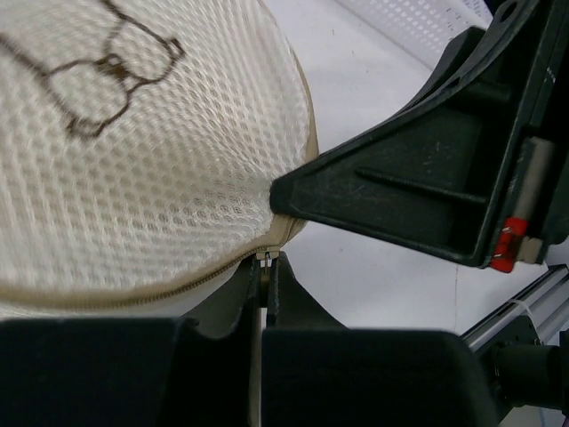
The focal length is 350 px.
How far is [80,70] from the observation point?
0.395 ft

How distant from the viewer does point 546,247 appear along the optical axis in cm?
12.0

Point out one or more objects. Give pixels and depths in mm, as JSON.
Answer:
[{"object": "bag", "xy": [133, 169], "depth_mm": 119}]

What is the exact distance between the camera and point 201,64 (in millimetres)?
144

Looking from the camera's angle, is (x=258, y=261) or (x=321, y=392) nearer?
(x=321, y=392)

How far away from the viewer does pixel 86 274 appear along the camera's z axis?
0.11 meters

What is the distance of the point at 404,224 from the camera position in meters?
0.14

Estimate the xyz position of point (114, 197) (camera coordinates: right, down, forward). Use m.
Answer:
(-0.056, -0.006, 0.116)

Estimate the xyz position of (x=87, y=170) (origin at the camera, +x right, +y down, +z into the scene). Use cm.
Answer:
(-6.4, -1.5, 11.4)

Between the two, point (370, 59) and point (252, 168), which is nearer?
point (252, 168)

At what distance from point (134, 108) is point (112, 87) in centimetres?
1.0

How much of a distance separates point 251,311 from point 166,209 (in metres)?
0.06

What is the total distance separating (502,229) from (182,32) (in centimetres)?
14.6

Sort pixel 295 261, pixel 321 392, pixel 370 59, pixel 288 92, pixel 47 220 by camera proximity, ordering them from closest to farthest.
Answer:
1. pixel 321 392
2. pixel 47 220
3. pixel 288 92
4. pixel 295 261
5. pixel 370 59

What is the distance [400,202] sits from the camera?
0.445ft

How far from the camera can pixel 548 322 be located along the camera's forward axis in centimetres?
49.7

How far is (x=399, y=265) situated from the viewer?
14.90 inches

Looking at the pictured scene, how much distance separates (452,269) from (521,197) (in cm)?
33.2
